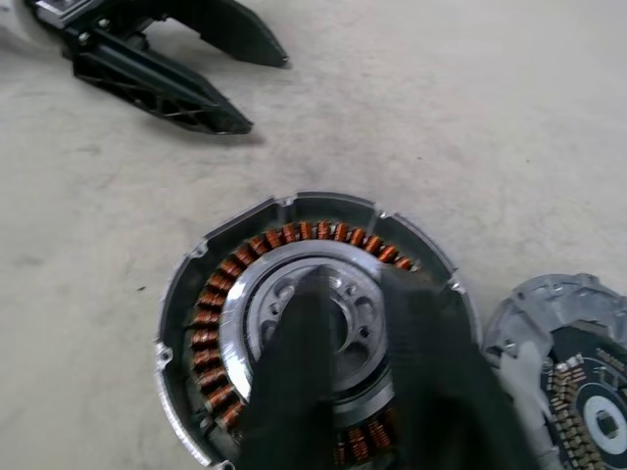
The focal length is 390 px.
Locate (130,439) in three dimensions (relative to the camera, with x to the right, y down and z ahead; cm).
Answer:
(-5.3, 6.1, 11.5)

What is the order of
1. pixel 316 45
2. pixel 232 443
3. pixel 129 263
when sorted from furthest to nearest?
1. pixel 316 45
2. pixel 129 263
3. pixel 232 443

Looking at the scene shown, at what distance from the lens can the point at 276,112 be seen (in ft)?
0.655

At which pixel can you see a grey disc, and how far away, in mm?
[573,381], 114 mm

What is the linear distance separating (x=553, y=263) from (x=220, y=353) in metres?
0.136

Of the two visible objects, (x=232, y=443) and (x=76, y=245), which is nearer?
(x=232, y=443)

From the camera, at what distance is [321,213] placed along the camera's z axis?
0.138 meters

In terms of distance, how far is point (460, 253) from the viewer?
0.159 metres

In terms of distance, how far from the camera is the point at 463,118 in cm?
20.3

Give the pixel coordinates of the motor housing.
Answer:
(268, 307)

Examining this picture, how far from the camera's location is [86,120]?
0.619ft

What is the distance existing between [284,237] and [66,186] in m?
0.105

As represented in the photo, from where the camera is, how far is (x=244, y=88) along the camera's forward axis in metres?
0.209

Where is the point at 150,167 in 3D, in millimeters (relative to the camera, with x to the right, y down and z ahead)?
(-72, -31, 174)

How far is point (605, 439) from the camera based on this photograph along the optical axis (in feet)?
0.353

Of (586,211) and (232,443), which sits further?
(586,211)

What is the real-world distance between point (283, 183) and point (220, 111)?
0.042 metres

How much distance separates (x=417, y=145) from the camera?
191 mm

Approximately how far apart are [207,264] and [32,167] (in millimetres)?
108
